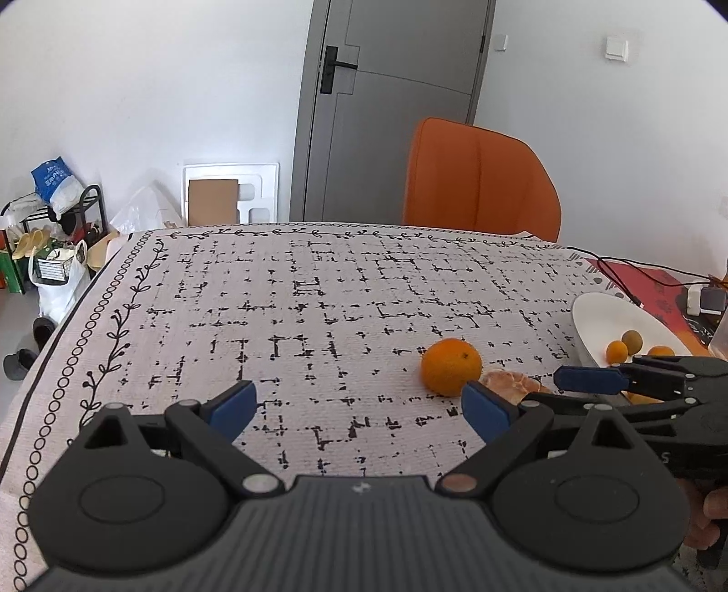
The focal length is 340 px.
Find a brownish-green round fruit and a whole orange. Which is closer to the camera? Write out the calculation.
Brownish-green round fruit: at (633, 340), depth ≈ 27.8 cm
Whole orange: at (451, 362), depth ≈ 21.1 cm
Comparison: 21.1 < 27.8
Closer to the camera: whole orange
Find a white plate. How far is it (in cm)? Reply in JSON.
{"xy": [603, 317], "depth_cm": 30.7}
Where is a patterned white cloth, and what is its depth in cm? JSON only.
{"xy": [327, 315], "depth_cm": 27.9}
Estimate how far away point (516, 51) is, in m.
1.102
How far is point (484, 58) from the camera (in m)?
1.306
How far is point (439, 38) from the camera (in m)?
1.232
